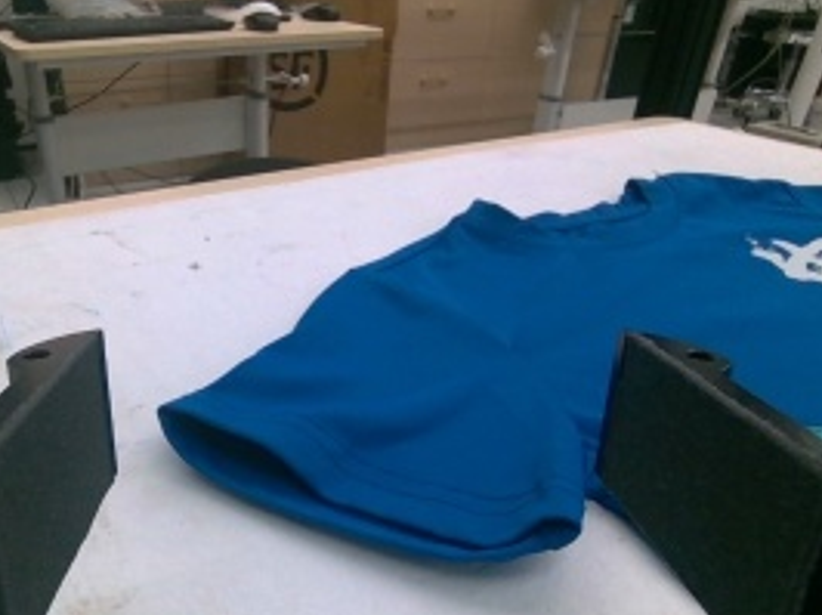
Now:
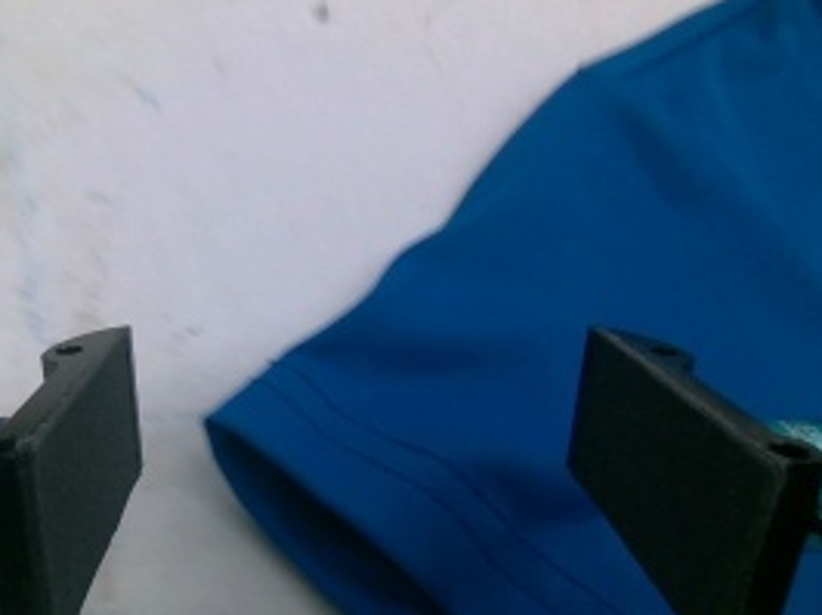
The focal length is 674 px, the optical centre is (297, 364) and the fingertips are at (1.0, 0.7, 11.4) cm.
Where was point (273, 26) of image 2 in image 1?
[166, 274]
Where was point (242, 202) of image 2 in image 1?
[161, 350]
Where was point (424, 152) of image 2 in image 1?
[268, 315]
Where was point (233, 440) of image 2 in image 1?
[186, 420]
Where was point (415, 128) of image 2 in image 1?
[261, 306]
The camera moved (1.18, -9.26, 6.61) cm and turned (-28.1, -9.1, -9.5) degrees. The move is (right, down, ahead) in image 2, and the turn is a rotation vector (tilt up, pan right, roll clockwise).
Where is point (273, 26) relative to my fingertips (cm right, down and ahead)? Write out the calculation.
Same point in image 1: (166, 274)
Lens distortion: small
With the camera's turn undone = (166, 274) rotated by (28.1, 9.1, 9.5) degrees = (311, -131)
Disparity in y = -131 - 26 = -157 px
Pixels from centre = -131 - 364 = -495 px
Depth = (focal length · move down - pixels from centre · move ahead) / disparity = (674 · (-9.26) - (-495) · 6.61) / (-157) = (-6241.24 - (-3271.95)) / (-157) = -2969.29 / (-157) = 18.9 cm
Right of the camera = (x - centre x) · depth / focal length = (273 - 297) · 18.9 / 674 = -0.7 cm
Down from the camera = (y - centre y) · depth / focal length = (26 - 364) · 18.9 / 674 = -9.5 cm
Offset = (right, down, depth) - fingertips = (-0.7, -9.5, 18.9) - (1.0, 0.7, 11.4) = (-1.7, -10.2, 7.5) cm
Between the fingers? no
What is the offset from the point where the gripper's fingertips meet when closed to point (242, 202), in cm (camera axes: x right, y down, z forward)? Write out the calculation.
Same point in image 1: (161, 350)
Lens distortion: small
With the camera's turn undone = (161, 350) rotated by (28.1, 9.1, 9.5) degrees = (295, -27)
Disparity in y = -27 - 202 = -229 px
Pixels from centre = -27 - 364 = -391 px
Depth = (focal length · move down - pixels from centre · move ahead) / disparity = (674 · (-9.26) - (-391) · 6.61) / (-229) = (-6241.24 - (-2584.51)) / (-229) = -3656.73 / (-229) = 16.0 cm
Right of the camera = (x - centre x) · depth / focal length = (242 - 297) · 16.0 / 674 = -1.3 cm
Down from the camera = (y - centre y) · depth / focal length = (202 - 364) · 16.0 / 674 = -3.8 cm
Offset = (right, down, depth) - fingertips = (-1.3, -3.8, 16.0) - (1.0, 0.7, 11.4) = (-2.3, -4.5, 4.6) cm
Between the fingers? no
